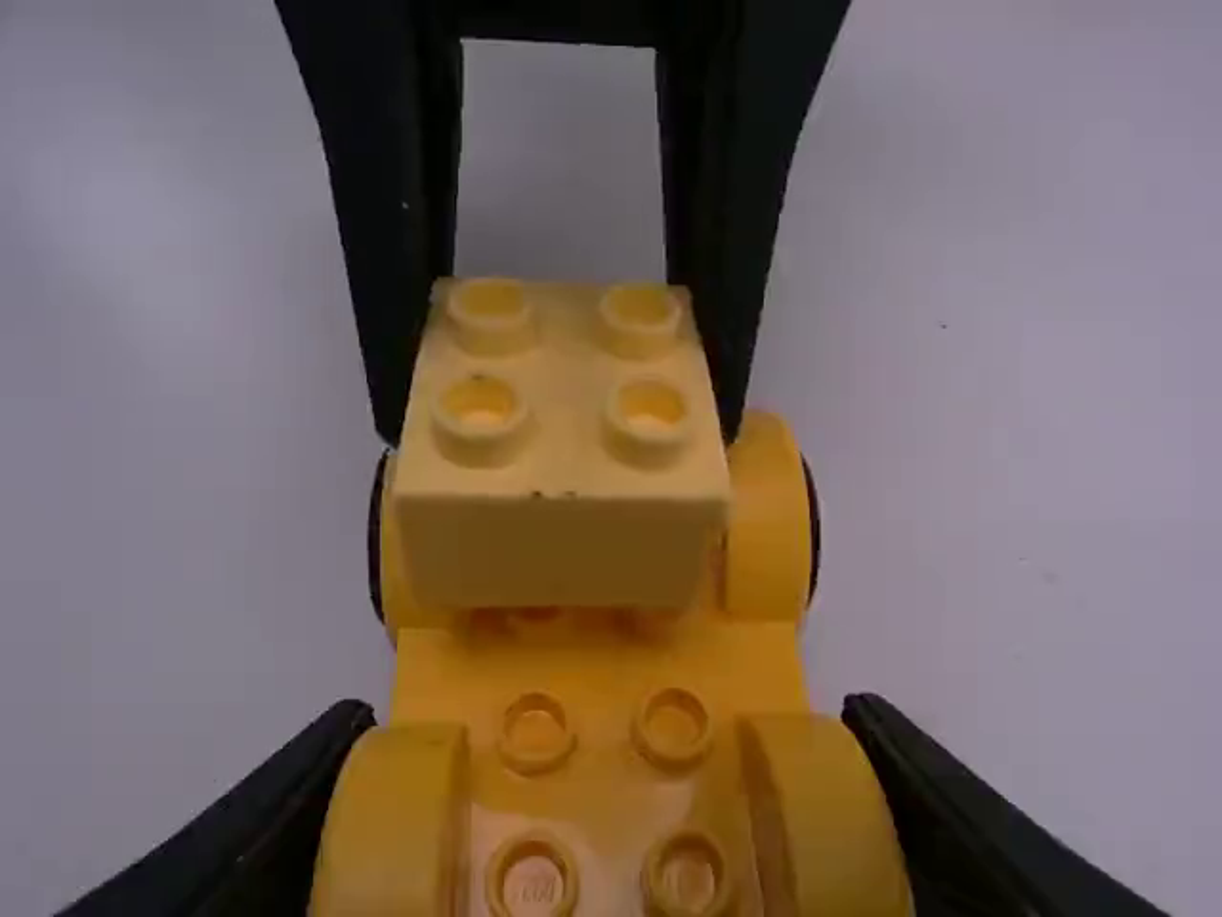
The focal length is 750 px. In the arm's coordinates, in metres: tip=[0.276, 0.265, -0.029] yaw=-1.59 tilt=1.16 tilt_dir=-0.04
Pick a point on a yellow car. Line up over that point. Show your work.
Yellow car: at (602, 665)
Going straight down, the gripper lands at: (618, 742)
Offset right in the picture ≈ -0.003 m
Offset up in the picture ≈ 0.005 m
Picture right, in the arm's axes = (cos(yaw), sin(yaw)) = (cos(-1.59), sin(-1.59)) = (-0.019, -1.000)
Picture up, in the arm's axes = (-sin(yaw), cos(yaw)) = (1.000, -0.019)
Move = offset right × picture right + offset up × picture up = -0.003 × (-0.019, -1.000) + 0.005 × (1.000, -0.019) = (0.005, 0.003) m
Goal = tip + move = (0.276, 0.265) + (0.005, 0.003) = (0.281, 0.268) m
Distance to move = √(0.005² + 0.003²) = 0.006 m
Lined up before moving (within 0.02 m)? 0.006 < 0.02, so yes
